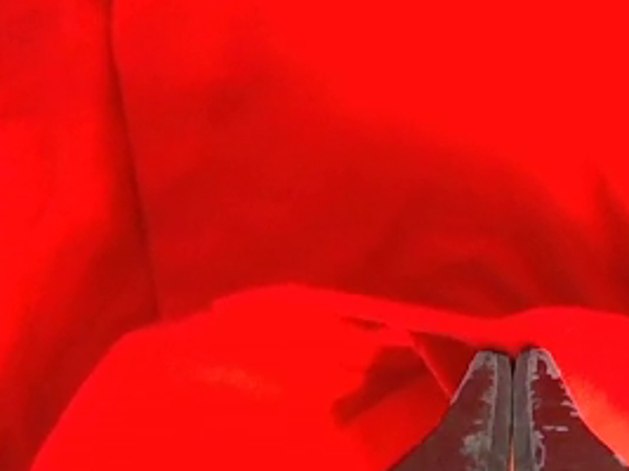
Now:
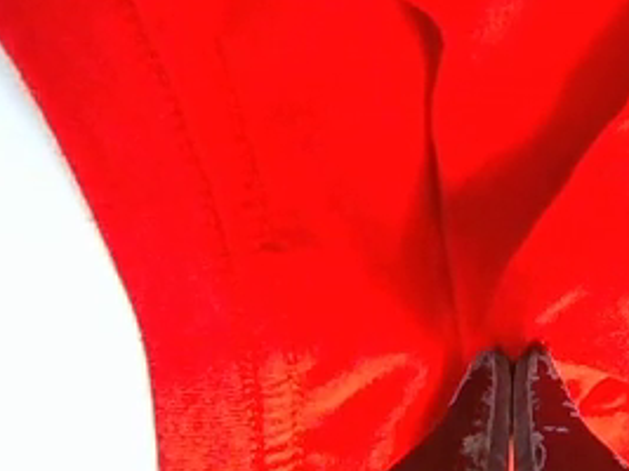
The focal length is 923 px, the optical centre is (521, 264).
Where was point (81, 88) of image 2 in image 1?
out of view
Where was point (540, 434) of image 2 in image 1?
on the gripper
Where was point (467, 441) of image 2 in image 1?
on the gripper
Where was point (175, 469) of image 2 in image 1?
out of view
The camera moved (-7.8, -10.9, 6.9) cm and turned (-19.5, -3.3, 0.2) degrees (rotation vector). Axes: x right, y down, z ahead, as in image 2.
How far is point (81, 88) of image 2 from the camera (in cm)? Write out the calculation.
Match in image 1: out of view, so can't triangulate
Estimated depth ~ 12.2 cm
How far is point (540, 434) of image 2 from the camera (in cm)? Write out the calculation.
Match in image 1: it moves with the camera, so can't triangulate
Estimated depth ~ 10.6 cm
